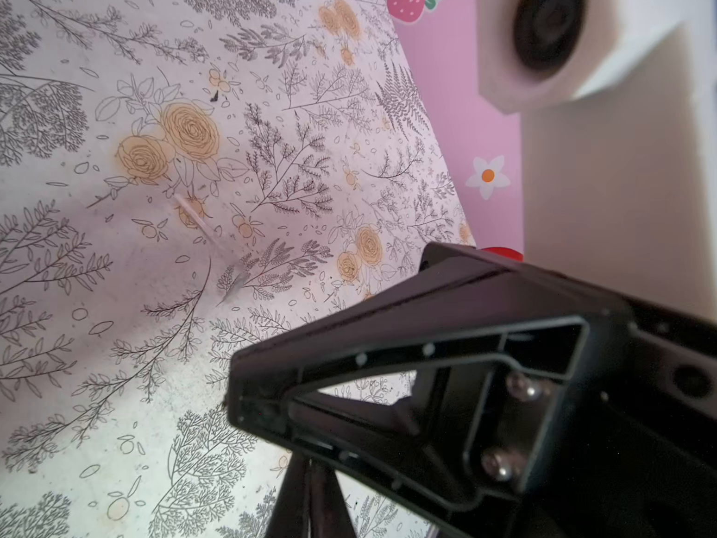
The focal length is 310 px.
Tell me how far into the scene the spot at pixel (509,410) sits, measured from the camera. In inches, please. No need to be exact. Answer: 3 in
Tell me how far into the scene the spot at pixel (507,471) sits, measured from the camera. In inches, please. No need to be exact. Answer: 3 in
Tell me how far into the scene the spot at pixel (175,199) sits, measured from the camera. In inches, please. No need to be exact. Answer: 7 in
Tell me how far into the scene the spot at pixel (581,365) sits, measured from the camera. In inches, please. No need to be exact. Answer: 3 in
